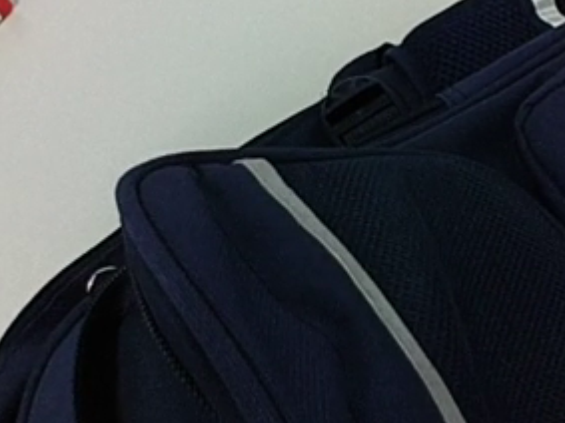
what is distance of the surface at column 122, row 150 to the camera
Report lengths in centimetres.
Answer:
About 35.9 centimetres.
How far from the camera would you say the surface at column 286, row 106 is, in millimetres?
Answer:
Looks like 337 millimetres.
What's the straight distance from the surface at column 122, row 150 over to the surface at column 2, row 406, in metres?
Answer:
Roughly 0.178 metres.
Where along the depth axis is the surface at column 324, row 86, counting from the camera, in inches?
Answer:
It's 13.2 inches away.
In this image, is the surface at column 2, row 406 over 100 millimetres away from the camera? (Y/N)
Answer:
Y.
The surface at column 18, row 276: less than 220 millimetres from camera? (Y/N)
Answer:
N.
